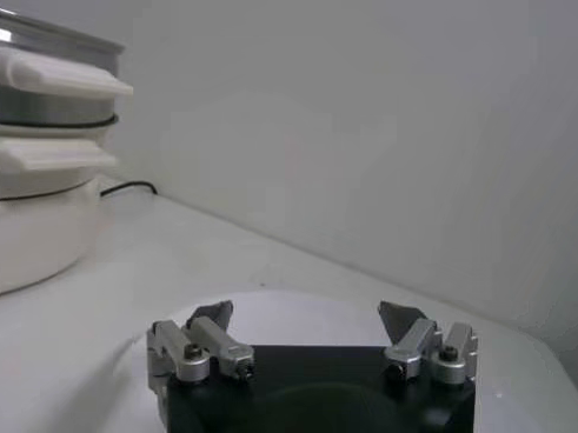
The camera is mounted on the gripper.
Input: What depth does the camera see the spot at pixel (x=131, y=408) at? Answer in meters. Number only.
Output: 0.238
Input: Which of these two is further from the camera: the steamer @ (x=4, y=119), the spot at pixel (x=265, y=22)?
Output: spot at pixel (x=265, y=22)
Input: Which of the spot at pixel (x=538, y=378) or the spot at pixel (x=103, y=173) is the shorter distance from the camera?
Output: spot at pixel (x=538, y=378)
Input: What depth would a depth sensor at the camera report for the spot at pixel (x=480, y=19)? Answer in meters. Number only.
Output: 0.467
